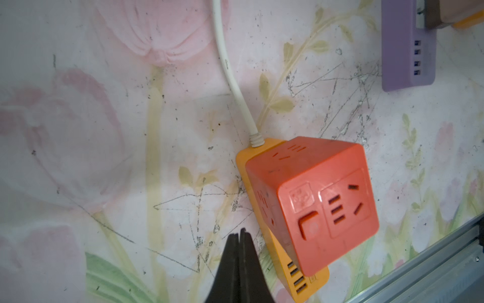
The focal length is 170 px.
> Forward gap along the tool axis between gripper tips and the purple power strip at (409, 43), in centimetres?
I'd say 16.4 cm.
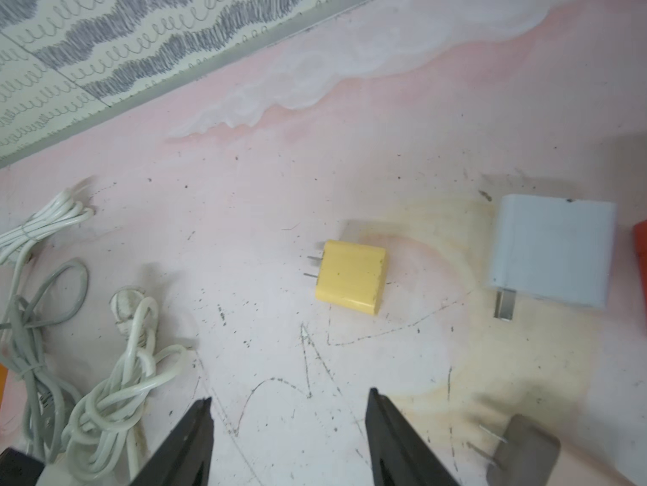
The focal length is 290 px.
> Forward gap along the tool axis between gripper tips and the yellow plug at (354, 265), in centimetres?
I'd say 10.4 cm.
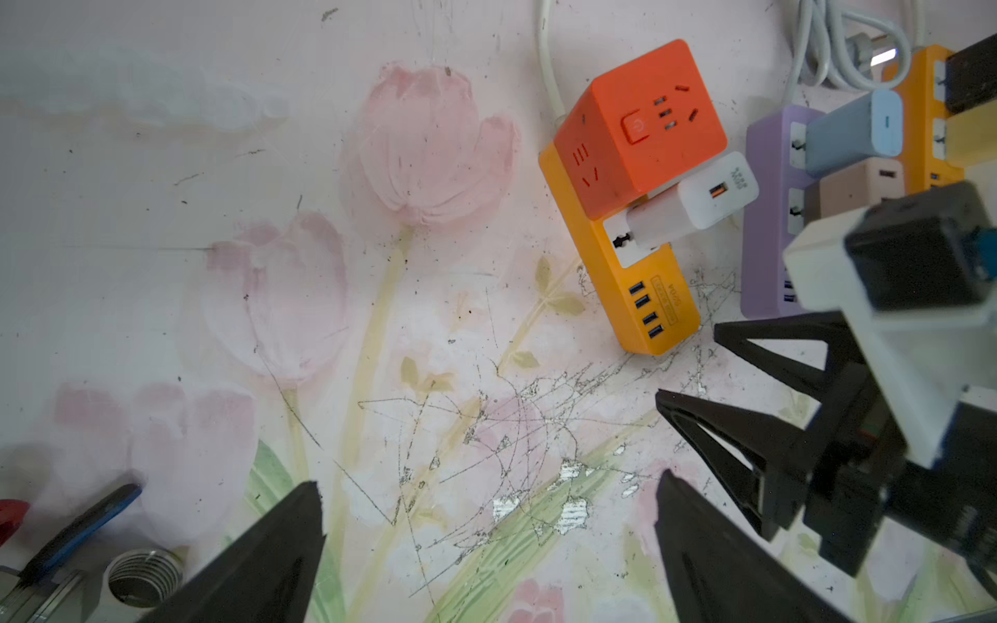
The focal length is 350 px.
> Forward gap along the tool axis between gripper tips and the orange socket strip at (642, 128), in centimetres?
I'd say 13.1 cm.
